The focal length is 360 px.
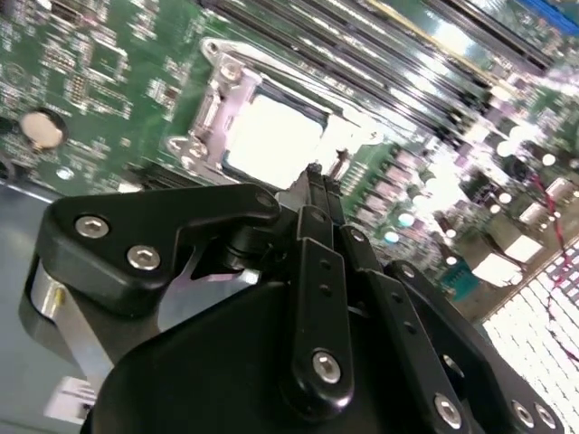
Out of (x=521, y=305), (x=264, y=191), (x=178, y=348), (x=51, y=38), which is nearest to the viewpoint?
(x=178, y=348)

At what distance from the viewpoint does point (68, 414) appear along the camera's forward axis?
13.4cm

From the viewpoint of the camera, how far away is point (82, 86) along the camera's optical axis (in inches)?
7.21

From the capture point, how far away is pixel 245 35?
0.169 meters

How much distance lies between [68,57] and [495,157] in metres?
0.233

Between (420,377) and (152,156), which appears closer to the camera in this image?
(420,377)

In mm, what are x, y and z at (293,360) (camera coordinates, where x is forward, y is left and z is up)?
(61, -1, -25)

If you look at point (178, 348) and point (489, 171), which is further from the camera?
point (489, 171)

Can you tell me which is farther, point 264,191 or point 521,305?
point 521,305

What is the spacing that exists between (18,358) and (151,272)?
29.7 cm

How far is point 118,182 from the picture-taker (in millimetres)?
212

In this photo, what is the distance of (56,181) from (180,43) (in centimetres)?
11.3

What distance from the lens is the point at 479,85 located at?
17.7 cm

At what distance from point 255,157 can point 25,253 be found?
0.127 meters

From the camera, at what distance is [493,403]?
0.259 feet

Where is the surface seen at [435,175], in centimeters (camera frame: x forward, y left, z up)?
(20.8, -8.6, 2.3)

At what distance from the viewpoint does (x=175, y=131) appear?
19.5 centimetres

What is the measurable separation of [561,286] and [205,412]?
20.6 cm

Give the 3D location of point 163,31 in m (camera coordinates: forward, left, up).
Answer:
(0.169, 0.059, 0.088)

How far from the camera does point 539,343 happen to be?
18.5cm

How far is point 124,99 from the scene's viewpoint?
187mm

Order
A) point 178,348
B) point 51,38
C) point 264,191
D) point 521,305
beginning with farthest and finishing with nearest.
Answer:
point 521,305 > point 51,38 > point 264,191 > point 178,348

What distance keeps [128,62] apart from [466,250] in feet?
0.722
